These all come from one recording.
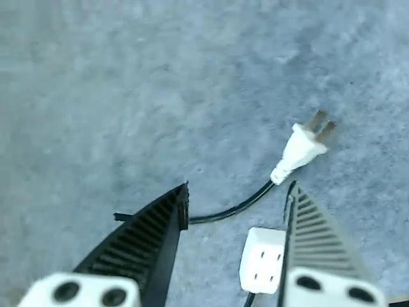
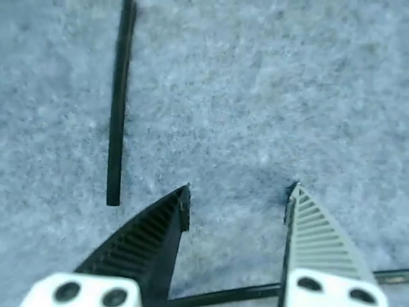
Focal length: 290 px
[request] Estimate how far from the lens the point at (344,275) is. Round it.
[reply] The camera sees the point at (344,275) at a depth of 8 centimetres.
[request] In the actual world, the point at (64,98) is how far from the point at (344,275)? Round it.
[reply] The point at (64,98) and the point at (344,275) are 13 centimetres apart.
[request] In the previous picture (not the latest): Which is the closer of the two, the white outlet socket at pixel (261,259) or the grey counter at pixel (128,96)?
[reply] Depth-wise, of the white outlet socket at pixel (261,259) and the grey counter at pixel (128,96), the nearer is the grey counter.
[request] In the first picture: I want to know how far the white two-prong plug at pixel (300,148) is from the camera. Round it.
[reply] The white two-prong plug at pixel (300,148) is at a depth of 17 centimetres.
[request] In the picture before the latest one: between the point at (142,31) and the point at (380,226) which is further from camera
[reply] Between the point at (142,31) and the point at (380,226), the object deeper in the scene is the point at (380,226).
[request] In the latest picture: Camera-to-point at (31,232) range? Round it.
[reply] In camera coordinates, the point at (31,232) has a depth of 15 centimetres.
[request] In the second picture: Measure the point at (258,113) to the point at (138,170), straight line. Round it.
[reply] The point at (138,170) lies at a distance from the point at (258,113) of about 6 centimetres.
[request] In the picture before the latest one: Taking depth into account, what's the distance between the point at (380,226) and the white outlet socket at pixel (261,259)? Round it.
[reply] The distance from the point at (380,226) to the white outlet socket at pixel (261,259) is 9 centimetres.
